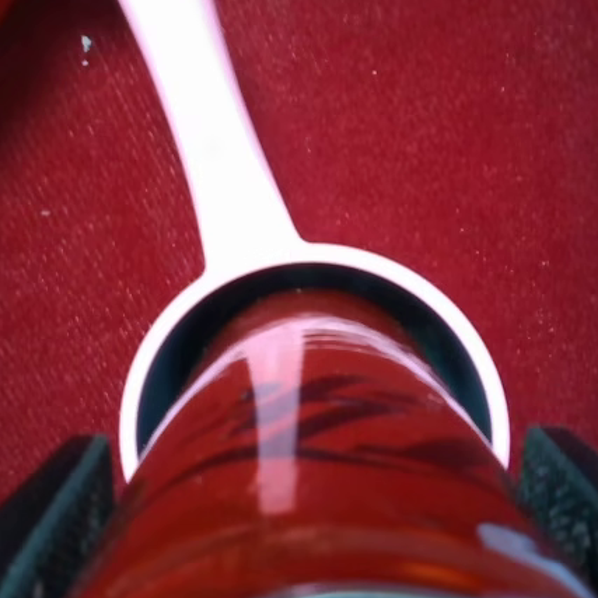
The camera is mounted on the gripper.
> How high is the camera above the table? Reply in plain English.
The camera is 23.7 cm above the table.
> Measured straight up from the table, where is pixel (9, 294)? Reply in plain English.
Pixel (9, 294) is 0.0 cm above the table.
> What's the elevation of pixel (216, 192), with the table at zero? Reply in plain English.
Measured up from the table, pixel (216, 192) is at 1.9 cm.
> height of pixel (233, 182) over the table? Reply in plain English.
Measured up from the table, pixel (233, 182) is at 2.0 cm.
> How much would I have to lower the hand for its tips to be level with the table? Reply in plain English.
To bring its tips level with the table, the hand must descend 12.2 cm.
